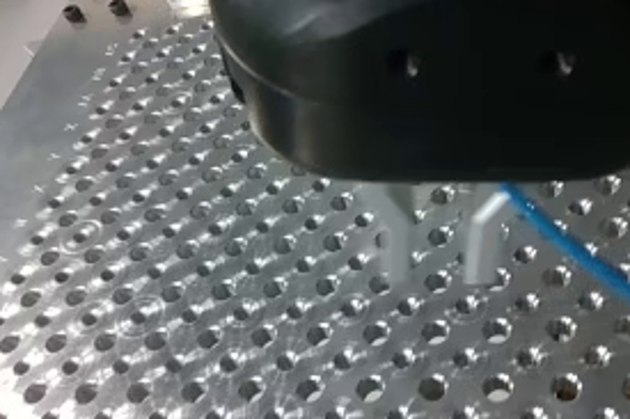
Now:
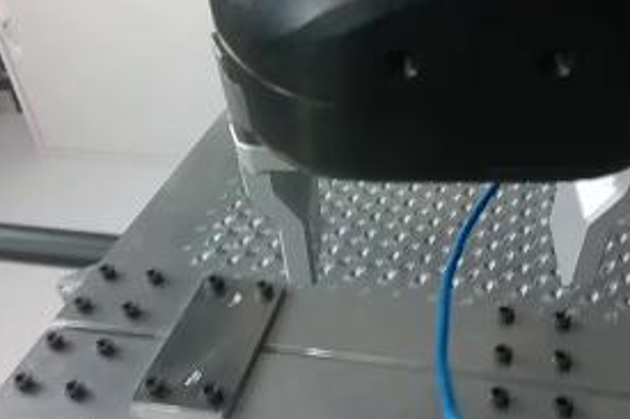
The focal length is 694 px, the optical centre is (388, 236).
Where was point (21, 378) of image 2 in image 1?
[70, 10]
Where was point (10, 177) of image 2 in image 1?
[6, 27]
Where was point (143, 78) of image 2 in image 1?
out of view
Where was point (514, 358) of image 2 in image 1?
out of view
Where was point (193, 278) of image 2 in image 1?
out of view
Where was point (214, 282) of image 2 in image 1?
out of view
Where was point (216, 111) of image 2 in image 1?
out of view
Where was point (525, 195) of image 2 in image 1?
out of view
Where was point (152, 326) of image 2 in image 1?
out of view
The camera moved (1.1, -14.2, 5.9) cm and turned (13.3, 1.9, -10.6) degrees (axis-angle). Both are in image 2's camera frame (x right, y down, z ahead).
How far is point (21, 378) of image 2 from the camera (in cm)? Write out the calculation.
In image 1: (70, 10)
Lens distortion: small
Corrected for the turn = (70, 10) rotated by (-13.3, -1.9, 10.6) degrees = (91, 122)
Parallax in y = 122 - 378 = -256 px
Pixels from centre = 122 - 236 = -114 px
Depth = (focal length · move down - pixels from centre · move ahead) / parallax = (694 · (-14.2) - (-114) · 5.9) / (-256) = (-9854.8 - (-672.6)) / (-256) = -9182.2 / (-256) = 35.9 cm
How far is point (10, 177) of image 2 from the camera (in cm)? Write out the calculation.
In image 1: (6, 27)
Lens distortion: small
Corrected for the turn = (6, 27) rotated by (-13.3, -1.9, 10.6) degrees = (26, 126)
Parallax in y = 126 - 177 = -51 px
Pixels from centre = 126 - 236 = -110 px
Depth = (focal length · move down - pixels from centre · move ahead) / parallax = (694 · (-14.2) - (-110) · 5.9) / (-51) = (-9854.8 - (-649)) / (-51) = -9205.8 / (-51) = 180.5 cm
